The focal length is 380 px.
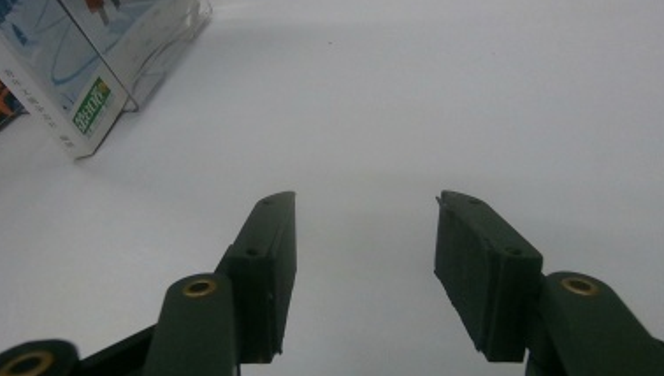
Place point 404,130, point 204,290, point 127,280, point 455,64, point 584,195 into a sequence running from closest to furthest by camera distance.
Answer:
1. point 204,290
2. point 584,195
3. point 127,280
4. point 404,130
5. point 455,64

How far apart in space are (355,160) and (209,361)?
173 millimetres

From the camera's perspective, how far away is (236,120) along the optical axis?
263 millimetres

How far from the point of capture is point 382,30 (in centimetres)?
29.7

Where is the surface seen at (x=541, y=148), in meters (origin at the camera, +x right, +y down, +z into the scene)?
(0.108, -0.020, 0.196)

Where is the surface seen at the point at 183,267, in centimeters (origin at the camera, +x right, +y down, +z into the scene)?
(-7.6, 4.1, 19.5)

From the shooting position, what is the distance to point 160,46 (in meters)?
0.33

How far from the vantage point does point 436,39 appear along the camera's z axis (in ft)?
0.91

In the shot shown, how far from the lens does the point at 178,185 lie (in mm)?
234

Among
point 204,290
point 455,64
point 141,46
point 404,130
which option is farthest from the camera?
point 141,46

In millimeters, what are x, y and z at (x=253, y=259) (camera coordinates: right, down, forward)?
(-15, 13, 72)

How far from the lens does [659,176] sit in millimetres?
173

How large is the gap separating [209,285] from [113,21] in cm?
28.7

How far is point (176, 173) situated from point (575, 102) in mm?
238

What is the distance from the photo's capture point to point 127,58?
0.975 feet

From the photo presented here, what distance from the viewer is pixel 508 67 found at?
24.1 centimetres

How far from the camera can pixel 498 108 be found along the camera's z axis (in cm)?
22.1

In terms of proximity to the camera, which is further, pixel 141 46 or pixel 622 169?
pixel 141 46

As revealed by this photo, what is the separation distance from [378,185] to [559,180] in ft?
0.29

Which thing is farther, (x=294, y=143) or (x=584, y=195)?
(x=294, y=143)

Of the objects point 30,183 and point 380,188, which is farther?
point 30,183

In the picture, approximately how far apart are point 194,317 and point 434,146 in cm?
17.6

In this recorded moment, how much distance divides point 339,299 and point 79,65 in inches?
9.22
